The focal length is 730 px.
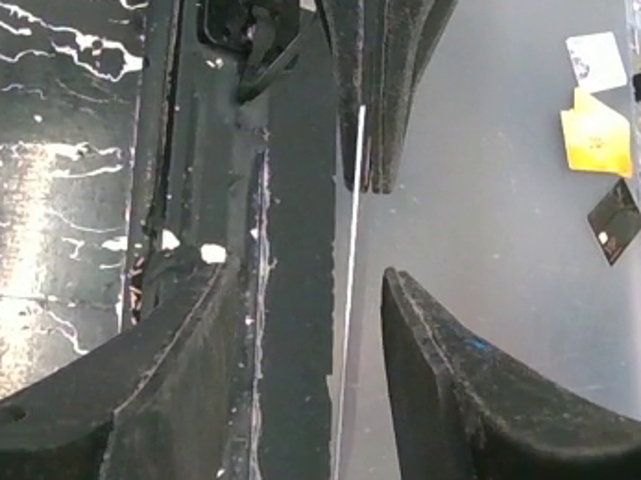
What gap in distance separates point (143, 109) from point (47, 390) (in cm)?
34.6

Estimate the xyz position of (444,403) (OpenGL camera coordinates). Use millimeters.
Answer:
(14, -18, -82)

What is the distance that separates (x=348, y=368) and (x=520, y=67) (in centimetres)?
32.4

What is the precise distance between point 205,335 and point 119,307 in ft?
0.939

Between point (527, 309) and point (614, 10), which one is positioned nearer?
point (527, 309)

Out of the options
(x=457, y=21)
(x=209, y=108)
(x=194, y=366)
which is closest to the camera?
(x=194, y=366)

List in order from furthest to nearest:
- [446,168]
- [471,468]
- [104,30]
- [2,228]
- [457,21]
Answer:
[457,21]
[446,168]
[104,30]
[2,228]
[471,468]

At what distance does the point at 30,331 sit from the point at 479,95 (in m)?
0.395

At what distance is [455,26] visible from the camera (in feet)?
1.919

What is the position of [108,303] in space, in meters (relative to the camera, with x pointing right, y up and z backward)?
(-0.111, -0.033, -0.380)

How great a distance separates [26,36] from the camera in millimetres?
374

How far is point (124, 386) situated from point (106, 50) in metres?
0.352

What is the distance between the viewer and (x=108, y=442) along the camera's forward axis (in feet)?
0.208

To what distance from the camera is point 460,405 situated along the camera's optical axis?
3.13 inches

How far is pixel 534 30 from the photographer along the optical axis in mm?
651

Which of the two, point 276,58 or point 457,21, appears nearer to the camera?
point 276,58

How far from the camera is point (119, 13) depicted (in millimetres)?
407

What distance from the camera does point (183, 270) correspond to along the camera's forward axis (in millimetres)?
412

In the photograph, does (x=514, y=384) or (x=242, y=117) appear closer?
(x=514, y=384)

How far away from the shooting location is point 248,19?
1.496ft

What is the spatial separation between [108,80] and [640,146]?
1.826 ft

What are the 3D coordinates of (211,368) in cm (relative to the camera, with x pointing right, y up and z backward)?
(-1.8, -2.1, -11.9)

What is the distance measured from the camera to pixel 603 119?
2.269 ft
